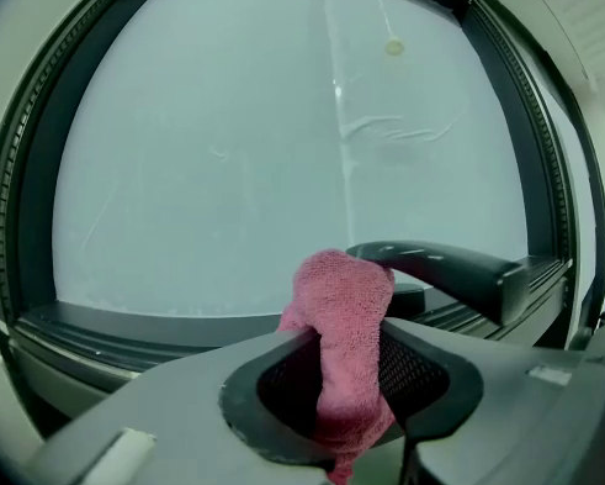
From the viewpoint of this photo, the surface at column 291, row 180 is 17.6 cm away.
As far as I can tell, the cloth at column 341, row 338 is 8.9 cm from the camera.
The distance of the surface at column 320, row 159 from the cloth at column 341, row 338 is about 16.0 cm.
Relative to the camera, the frosted pane at column 261, row 141 sits at a depth of 17.2 cm.
The range from the camera to the surface at column 439, row 119 is 18.6 cm.
The picture puts the surface at column 242, row 91 at a depth of 16.7 cm.
The distance from the camera to the surface at column 195, row 133 is 16.6 cm.
The camera is separated from the surface at column 369, row 66 by 17.5 cm.
